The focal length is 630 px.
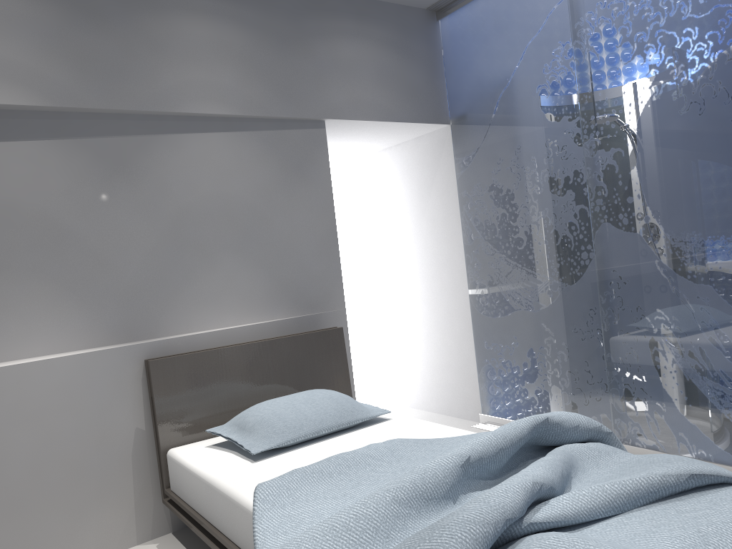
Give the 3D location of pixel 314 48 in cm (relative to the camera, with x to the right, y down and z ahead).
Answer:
(-30, -129, 362)

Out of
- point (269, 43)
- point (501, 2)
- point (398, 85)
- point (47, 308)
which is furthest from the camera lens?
point (398, 85)

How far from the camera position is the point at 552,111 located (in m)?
3.47

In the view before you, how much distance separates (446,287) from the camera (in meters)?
4.40

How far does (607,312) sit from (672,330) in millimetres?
357

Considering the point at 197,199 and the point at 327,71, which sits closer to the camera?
the point at 197,199

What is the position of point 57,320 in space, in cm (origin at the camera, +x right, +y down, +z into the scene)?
(-139, 21, 286)

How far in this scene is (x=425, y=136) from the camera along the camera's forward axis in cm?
442

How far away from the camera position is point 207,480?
7.80 feet

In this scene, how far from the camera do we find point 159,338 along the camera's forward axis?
308 centimetres

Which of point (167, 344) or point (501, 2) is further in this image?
point (501, 2)

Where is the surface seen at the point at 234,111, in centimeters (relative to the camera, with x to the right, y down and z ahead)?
(-69, -85, 332)

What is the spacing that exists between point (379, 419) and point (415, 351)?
73.8 inches

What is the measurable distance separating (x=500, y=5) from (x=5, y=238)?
9.54ft

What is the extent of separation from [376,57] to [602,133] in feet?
4.75

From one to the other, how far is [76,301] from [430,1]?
2.77 metres

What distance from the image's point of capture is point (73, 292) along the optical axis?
291 centimetres

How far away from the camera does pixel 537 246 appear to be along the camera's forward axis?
12.0 feet

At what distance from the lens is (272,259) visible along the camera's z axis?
3.45 metres

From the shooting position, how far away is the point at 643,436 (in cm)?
318

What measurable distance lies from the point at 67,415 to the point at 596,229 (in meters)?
2.67

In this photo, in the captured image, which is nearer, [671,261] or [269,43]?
[671,261]

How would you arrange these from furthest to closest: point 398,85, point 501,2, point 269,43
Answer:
1. point 398,85
2. point 501,2
3. point 269,43
